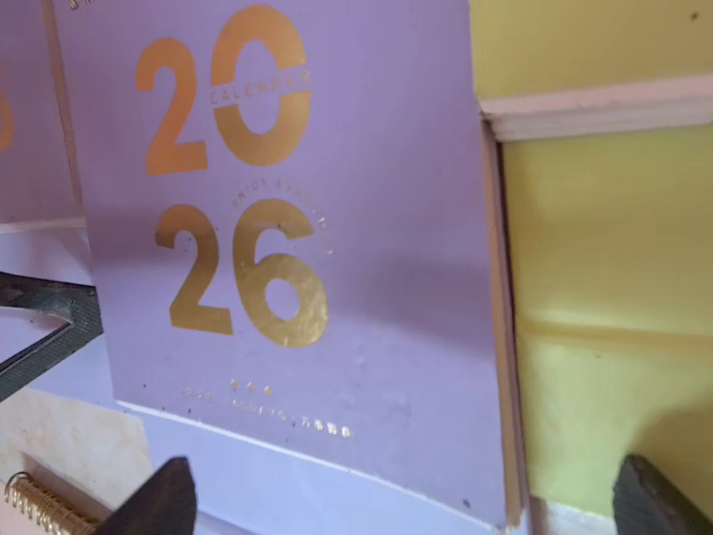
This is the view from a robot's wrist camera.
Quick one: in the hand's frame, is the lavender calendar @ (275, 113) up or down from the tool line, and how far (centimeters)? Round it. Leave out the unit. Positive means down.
-5

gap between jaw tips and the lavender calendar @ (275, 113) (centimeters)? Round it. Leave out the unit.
8

